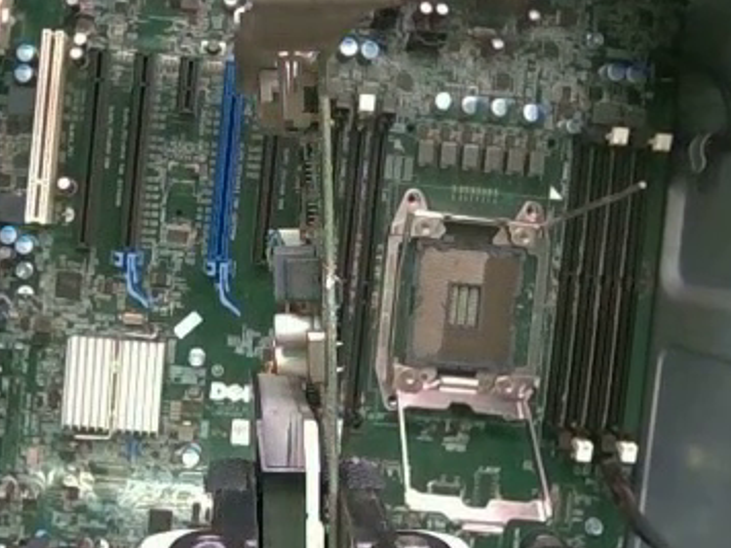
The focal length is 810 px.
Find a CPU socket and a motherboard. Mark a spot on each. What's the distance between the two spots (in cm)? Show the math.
CPU socket: at (458, 339), depth: about 37.4 cm
Motherboard: at (159, 224), depth: about 37.0 cm
Difference in the image plane: about 14.8 cm
Depth difference = 37.4 - 37.0 = 0.4 cm
Straight-line distance = sqrt(difference in the image plane^2 + depth difference^2) = sqrt(14.8^2 + 0.4^2) = 14.8 cm
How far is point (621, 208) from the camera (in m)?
0.377
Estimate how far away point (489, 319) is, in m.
0.375
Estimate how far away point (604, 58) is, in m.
0.376
